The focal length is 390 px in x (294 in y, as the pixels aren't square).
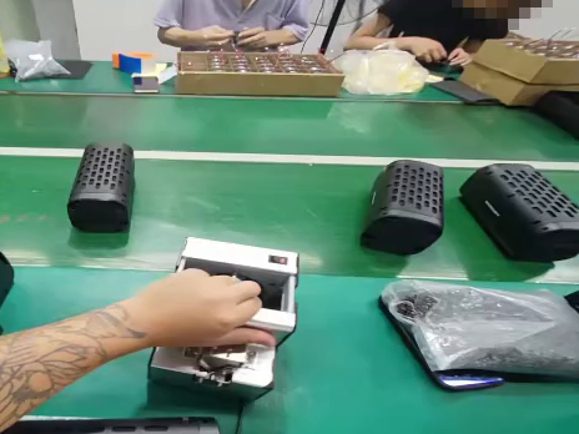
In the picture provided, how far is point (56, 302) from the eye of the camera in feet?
1.520

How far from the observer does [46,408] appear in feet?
1.167

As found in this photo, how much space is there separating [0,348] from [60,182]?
59.0 centimetres

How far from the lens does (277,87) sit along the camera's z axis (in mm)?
1271

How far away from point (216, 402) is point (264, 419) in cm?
5.8

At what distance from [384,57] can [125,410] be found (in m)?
1.360

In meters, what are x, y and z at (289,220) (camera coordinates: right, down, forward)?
(-0.005, 0.010, 0.756)

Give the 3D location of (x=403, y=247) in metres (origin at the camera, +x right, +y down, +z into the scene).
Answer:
(0.168, 0.069, 0.709)

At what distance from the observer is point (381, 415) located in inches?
18.07

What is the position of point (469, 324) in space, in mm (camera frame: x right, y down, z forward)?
(207, 176, 552)

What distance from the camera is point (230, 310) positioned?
31.7cm

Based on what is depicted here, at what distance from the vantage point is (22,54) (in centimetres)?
116.5

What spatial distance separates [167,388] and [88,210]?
368 millimetres

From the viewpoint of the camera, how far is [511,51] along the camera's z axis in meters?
1.406

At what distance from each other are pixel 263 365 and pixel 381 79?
1208 millimetres

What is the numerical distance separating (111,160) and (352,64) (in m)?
0.949

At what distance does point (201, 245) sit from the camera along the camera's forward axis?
0.425 meters

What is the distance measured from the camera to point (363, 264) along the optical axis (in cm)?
69.1
